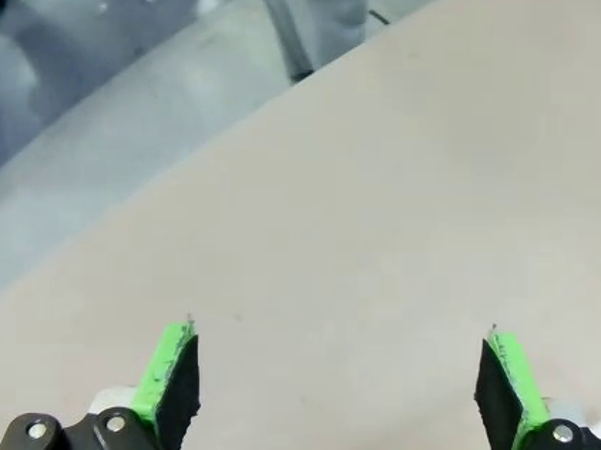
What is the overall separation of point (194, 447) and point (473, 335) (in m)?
0.251

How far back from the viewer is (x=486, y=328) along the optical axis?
1.348ft

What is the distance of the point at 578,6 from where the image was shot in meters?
0.545

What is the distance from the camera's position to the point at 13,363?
44.7 cm

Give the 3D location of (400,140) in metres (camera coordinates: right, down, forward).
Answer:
(0.098, -0.083, 0.495)

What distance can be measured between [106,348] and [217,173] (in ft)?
0.658

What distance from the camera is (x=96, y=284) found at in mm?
471

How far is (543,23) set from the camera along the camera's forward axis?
0.539 m

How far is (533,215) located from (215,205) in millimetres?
300

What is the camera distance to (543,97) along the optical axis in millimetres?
498

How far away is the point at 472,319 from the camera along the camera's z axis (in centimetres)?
41.6

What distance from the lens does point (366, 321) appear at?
427 mm

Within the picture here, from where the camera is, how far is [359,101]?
1.705 ft

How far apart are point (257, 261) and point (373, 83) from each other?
22.6cm

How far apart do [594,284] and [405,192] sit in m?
0.196

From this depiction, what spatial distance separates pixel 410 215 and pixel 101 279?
29.8 centimetres

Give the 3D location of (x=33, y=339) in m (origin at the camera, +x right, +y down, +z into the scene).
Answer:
(-0.263, 0.114, 0.454)

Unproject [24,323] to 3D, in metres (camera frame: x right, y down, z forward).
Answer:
(-0.277, 0.100, 0.463)
